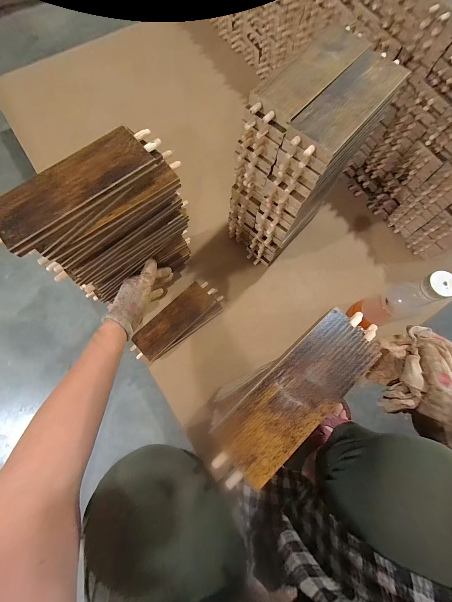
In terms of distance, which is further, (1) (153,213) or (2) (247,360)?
(2) (247,360)

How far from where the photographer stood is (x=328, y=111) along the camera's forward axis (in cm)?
29.5

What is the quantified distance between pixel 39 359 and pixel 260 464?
662 millimetres

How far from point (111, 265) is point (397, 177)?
0.59 metres

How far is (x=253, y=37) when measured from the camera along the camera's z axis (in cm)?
66.4

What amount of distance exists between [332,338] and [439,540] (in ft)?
0.56

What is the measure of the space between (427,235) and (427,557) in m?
0.56

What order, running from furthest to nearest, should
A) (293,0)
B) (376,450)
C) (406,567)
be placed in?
(293,0) > (376,450) > (406,567)

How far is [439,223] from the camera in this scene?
0.50m

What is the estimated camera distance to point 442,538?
18.9 cm

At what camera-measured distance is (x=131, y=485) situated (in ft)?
0.80

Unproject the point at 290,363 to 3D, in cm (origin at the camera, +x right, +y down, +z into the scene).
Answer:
(6.5, 6.3, 24.9)

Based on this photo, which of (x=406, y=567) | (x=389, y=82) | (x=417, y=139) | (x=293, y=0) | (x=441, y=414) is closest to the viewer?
(x=406, y=567)

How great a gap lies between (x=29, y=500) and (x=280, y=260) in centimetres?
53.3

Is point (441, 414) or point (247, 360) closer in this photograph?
point (441, 414)

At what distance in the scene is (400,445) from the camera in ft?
0.78

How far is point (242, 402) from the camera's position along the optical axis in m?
0.24

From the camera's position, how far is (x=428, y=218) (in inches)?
20.11

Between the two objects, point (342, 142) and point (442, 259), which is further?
point (442, 259)

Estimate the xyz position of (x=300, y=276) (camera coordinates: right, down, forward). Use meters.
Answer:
(0.174, -0.056, 0.571)

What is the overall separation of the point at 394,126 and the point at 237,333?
0.51 metres

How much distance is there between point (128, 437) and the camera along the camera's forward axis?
58.8 centimetres

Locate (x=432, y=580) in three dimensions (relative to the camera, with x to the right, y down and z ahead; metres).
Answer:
(0.156, 0.212, 0.186)
